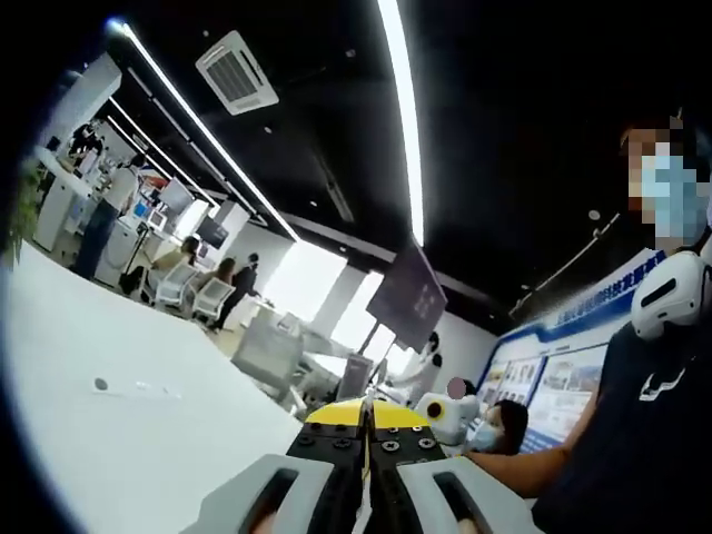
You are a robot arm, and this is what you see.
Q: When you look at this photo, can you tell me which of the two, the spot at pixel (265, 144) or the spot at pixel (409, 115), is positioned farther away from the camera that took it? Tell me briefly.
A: the spot at pixel (265, 144)
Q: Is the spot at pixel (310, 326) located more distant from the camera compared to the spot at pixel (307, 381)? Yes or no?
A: yes
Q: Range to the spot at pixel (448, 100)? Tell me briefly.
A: Approximately 4.3 feet.
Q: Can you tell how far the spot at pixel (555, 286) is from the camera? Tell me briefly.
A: Roughly 7.8 feet.
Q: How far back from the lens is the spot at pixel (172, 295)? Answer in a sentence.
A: The camera is 6.5 feet from the spot at pixel (172, 295).
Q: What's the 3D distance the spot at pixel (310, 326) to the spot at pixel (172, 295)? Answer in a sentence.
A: They're about 10.8 feet apart.
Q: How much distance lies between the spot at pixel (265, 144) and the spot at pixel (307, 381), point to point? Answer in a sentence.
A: I'd say 11.0 feet.
